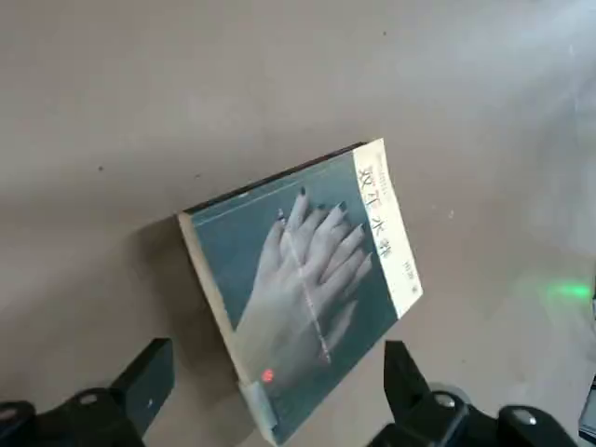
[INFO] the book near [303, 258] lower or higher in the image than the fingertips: higher
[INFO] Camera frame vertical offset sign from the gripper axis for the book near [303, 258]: up
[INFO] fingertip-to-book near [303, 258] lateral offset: right by 0.9 cm
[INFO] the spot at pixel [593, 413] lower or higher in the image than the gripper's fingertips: lower
